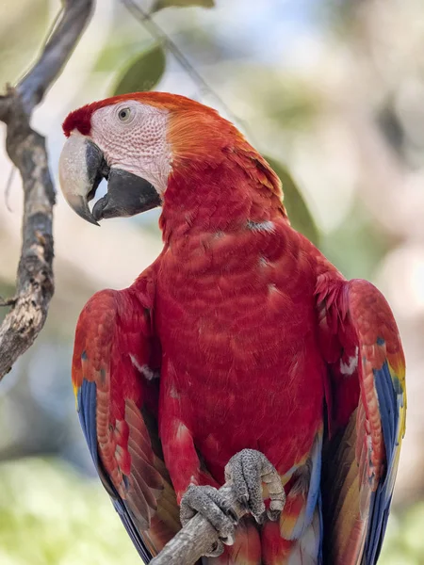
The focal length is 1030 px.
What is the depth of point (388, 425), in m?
0.733
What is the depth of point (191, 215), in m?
0.755
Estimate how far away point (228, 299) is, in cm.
73.3
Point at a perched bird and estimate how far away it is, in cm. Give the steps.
Position in the image: (229, 348)
Opposite edges: (123, 96), (316, 563)
Size in the image = √((316 - 123)² + (563 - 96)²) = 505 px
Physical size ≈ 37.0 cm
Distance from the camera = focal length · physical size / size in the image = 1030 · 37.0 / 505 = 75.5 cm
